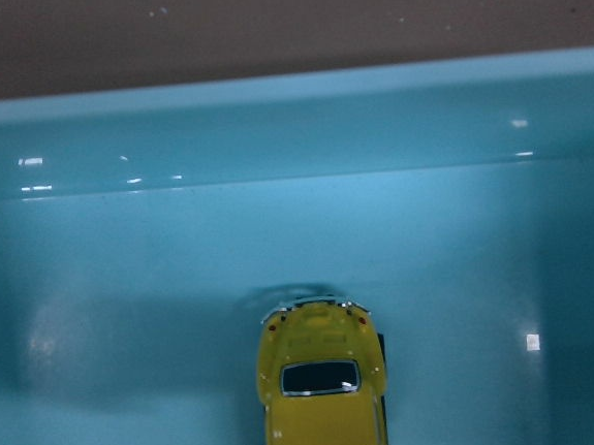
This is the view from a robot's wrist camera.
what depth is the spot at pixel column 292, row 277 at
In inches, please.
Answer: It's about 7.5 inches away.
what depth is the spot at pixel column 542, row 137 at
In inches, please.
Answer: It's about 6.9 inches away.
what depth is the spot at pixel column 391, row 219 at
In inches, please.
Answer: It's about 7.4 inches away.
what depth is the spot at pixel column 410, row 234 at
In inches, please.
Answer: It's about 7.4 inches away.
what depth is the spot at pixel column 96, row 220 at
In inches, please.
Answer: It's about 7.7 inches away.
what depth is the spot at pixel column 520, row 151 at
In inches, please.
Answer: It's about 7.2 inches away.
